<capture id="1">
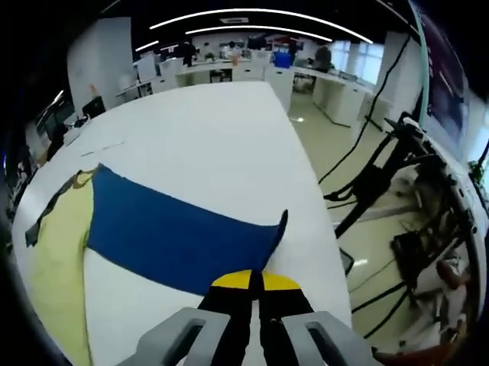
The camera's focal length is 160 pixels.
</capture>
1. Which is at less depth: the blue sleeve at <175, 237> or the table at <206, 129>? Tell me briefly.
It's the blue sleeve.
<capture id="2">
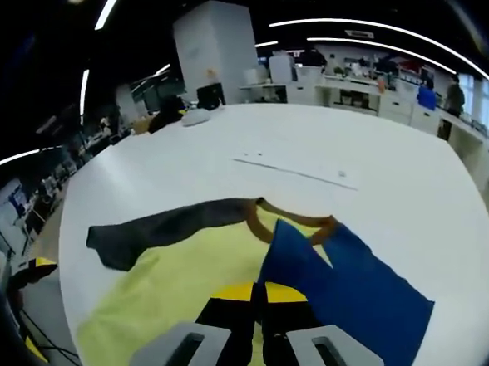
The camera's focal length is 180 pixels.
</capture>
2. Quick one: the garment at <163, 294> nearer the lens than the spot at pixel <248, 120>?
yes
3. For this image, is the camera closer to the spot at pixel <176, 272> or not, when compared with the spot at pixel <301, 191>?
yes
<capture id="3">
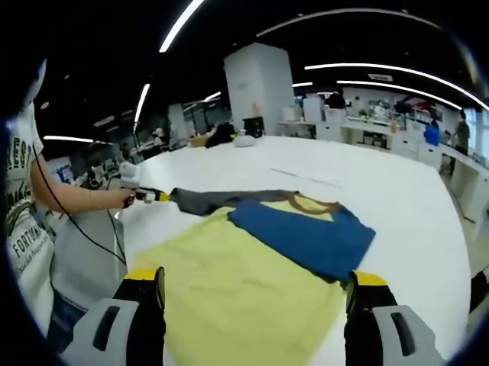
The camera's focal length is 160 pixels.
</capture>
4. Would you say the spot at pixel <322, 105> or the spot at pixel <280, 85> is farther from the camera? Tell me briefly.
My answer is the spot at pixel <280, 85>.
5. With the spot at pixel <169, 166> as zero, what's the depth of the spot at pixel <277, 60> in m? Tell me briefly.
Something like 1.654 metres.
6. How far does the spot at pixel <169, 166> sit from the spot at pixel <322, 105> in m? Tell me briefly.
~2.363 metres
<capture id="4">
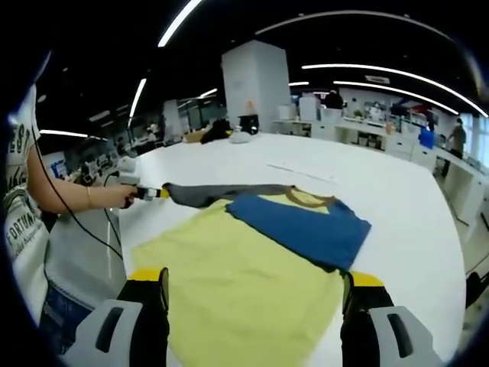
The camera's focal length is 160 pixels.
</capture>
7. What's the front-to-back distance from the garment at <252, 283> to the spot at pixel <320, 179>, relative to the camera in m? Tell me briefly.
It's 0.274 metres deeper.
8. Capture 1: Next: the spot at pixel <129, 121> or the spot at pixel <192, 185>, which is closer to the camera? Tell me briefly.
the spot at pixel <192, 185>
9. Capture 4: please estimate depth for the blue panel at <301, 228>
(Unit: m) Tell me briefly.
Around 0.301 metres.
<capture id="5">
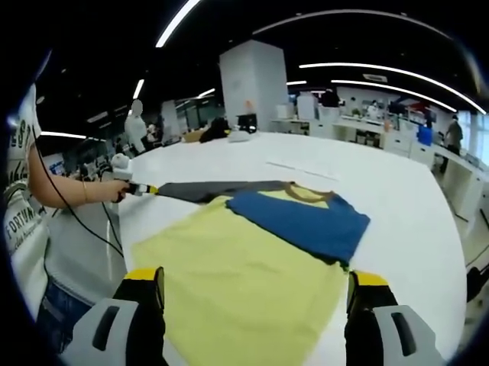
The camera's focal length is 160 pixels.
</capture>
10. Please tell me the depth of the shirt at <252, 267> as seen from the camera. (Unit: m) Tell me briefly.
0.237 metres from the camera.
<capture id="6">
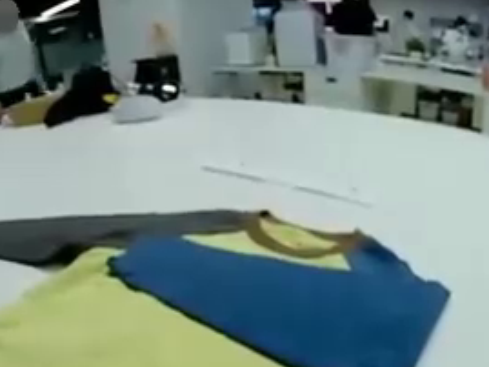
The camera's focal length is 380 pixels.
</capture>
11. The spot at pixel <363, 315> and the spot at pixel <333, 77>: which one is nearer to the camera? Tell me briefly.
The spot at pixel <363, 315>.
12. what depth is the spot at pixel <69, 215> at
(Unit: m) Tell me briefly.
The spot at pixel <69, 215> sits about 0.507 metres away.
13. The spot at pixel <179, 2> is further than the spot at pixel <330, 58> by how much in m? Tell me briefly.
The spot at pixel <179, 2> is 0.553 metres farther back.
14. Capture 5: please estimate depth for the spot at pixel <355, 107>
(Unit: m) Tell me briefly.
About 3.995 metres from the camera.
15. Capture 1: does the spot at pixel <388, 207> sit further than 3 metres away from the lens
no
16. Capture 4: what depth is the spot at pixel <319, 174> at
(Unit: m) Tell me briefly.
Somewhere near 0.524 metres.
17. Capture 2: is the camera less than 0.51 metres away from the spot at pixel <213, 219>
yes
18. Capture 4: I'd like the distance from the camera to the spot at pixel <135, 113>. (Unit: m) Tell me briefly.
About 3.647 metres.
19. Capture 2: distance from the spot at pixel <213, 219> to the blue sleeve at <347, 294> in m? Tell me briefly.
It comes to 0.224 metres.
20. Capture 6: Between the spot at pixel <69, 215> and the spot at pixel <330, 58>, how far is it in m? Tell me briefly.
About 2.274 metres apart.
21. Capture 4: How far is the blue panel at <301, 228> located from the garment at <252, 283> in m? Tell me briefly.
Around 0.145 metres, point to point.
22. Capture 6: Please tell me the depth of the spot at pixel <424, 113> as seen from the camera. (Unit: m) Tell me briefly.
Maybe 4.225 metres.
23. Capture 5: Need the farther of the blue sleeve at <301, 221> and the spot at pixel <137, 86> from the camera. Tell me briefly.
The farther one is the spot at pixel <137, 86>.
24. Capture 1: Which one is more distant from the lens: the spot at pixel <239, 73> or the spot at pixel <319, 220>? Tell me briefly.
The spot at pixel <239, 73> lies farther out.
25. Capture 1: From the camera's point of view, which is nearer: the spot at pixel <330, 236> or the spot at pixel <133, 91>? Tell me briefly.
It looks like the spot at pixel <330, 236> is nearer.
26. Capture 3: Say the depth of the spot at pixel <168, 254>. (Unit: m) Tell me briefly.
I'd estimate 0.296 metres.
